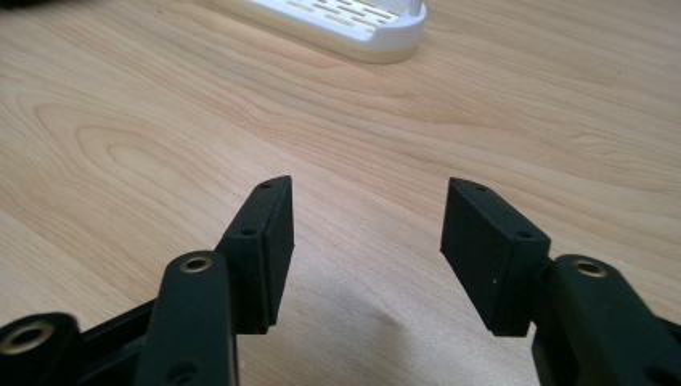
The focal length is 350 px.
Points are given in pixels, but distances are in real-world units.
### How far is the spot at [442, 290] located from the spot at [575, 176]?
As the crow flies, the spot at [442, 290] to the spot at [575, 176] is 10.7 cm.

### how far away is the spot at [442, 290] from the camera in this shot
The spot at [442, 290] appears at a camera distance of 13.4 cm.

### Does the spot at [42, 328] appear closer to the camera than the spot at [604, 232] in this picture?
Yes.

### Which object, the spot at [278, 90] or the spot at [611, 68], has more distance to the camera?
From the camera's viewpoint, the farther of the spot at [278, 90] and the spot at [611, 68] is the spot at [611, 68].

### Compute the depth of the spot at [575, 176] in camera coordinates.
From the viewpoint of this photo, the spot at [575, 176] is 18.1 cm away.

